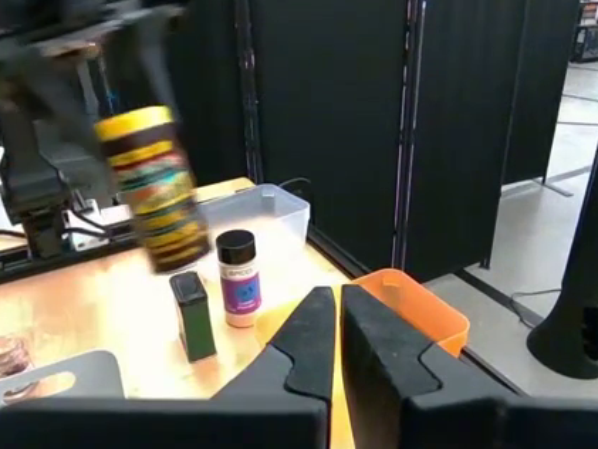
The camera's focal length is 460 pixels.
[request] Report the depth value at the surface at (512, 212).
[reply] Depth: 103.9 inches.
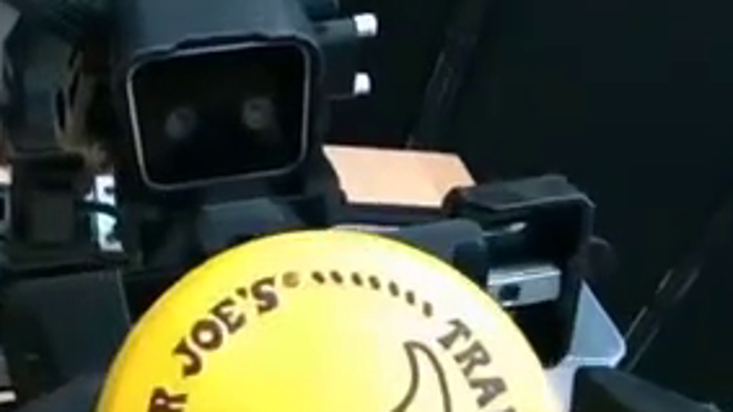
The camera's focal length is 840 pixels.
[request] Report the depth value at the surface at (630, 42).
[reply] Depth: 52.8 inches.
